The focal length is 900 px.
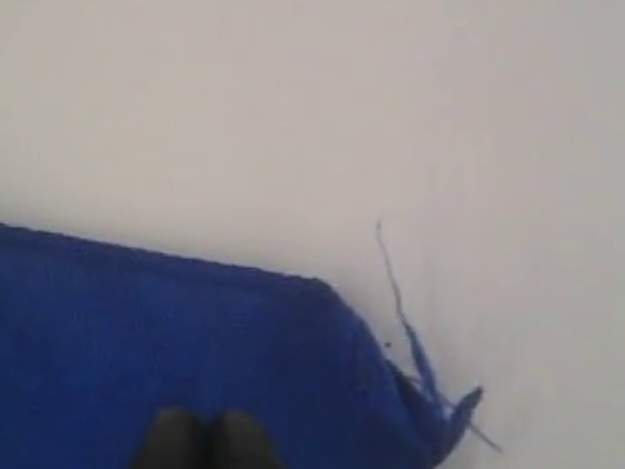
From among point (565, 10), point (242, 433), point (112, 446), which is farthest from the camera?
point (565, 10)

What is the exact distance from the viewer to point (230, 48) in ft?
0.769

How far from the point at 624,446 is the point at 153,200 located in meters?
0.122

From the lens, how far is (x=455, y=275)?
0.725 feet

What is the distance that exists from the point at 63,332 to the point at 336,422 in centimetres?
6.7

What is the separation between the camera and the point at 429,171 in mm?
229

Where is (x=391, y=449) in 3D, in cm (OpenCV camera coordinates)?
(1.7, 4.8, 20.5)

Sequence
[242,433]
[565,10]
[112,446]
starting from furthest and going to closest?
[565,10]
[112,446]
[242,433]

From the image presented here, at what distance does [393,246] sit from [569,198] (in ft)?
0.145

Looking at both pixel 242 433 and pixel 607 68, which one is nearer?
pixel 242 433

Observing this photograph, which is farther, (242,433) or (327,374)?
(327,374)

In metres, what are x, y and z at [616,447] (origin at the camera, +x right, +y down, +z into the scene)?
(0.067, 0.048, 0.212)

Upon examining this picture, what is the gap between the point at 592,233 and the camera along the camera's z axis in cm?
22.7

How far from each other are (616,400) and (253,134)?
0.343 ft

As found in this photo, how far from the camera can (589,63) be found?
0.241 meters

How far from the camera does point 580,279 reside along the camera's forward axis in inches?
8.79

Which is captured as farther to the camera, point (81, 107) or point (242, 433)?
point (81, 107)

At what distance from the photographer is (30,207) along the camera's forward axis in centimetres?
21.7

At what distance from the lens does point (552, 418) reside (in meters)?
0.213

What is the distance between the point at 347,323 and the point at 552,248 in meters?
0.053

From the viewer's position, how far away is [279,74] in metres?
0.233

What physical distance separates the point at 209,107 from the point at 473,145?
0.066 m

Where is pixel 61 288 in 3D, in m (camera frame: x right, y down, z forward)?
(-0.060, 0.013, 0.211)
